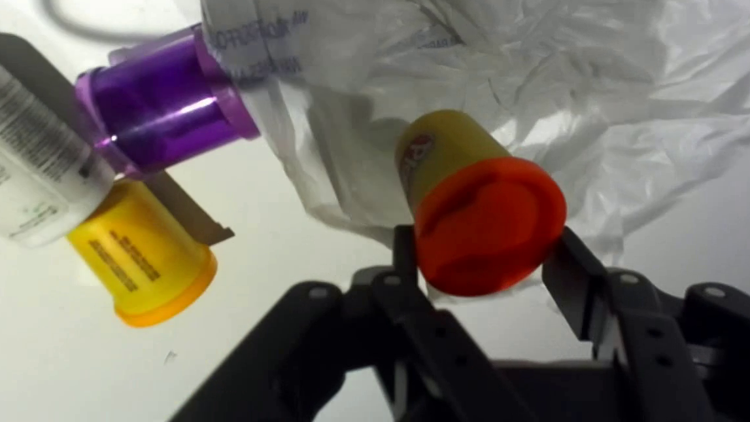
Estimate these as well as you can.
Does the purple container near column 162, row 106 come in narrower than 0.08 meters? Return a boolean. true
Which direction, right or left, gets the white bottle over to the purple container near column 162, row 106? right
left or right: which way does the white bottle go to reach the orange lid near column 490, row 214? right
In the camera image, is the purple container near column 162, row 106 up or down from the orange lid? up
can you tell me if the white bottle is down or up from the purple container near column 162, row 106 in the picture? down
